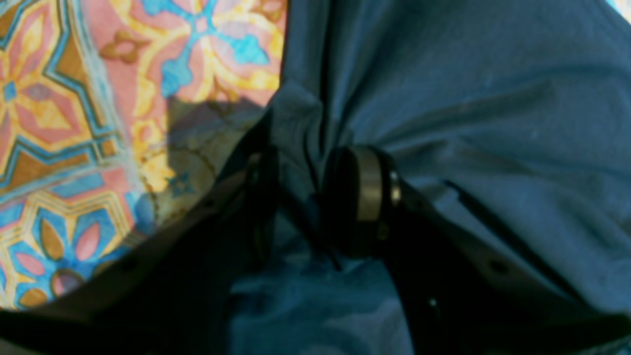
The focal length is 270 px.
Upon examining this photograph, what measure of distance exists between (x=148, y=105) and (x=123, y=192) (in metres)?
0.04

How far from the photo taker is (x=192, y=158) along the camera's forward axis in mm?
119

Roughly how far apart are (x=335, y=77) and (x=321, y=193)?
48 mm

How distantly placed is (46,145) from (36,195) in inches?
0.91

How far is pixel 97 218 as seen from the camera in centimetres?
11.9

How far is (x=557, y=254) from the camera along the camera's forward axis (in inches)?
4.64

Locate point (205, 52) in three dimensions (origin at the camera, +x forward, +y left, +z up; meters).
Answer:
(0.114, 0.049, 0.055)

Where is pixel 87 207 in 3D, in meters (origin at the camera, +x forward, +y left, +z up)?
(0.119, 0.105, -0.012)

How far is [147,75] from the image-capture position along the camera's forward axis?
114mm

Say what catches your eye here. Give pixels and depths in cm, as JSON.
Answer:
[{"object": "t-shirt", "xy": [493, 98], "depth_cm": 11.5}, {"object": "table", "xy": [74, 98], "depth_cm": 11.3}]

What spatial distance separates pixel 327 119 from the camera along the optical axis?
111mm

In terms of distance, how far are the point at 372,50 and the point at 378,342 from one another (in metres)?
0.13

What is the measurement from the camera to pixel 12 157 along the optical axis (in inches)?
4.53

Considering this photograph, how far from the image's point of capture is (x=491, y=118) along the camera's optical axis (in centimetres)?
11.5

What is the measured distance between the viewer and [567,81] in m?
0.11
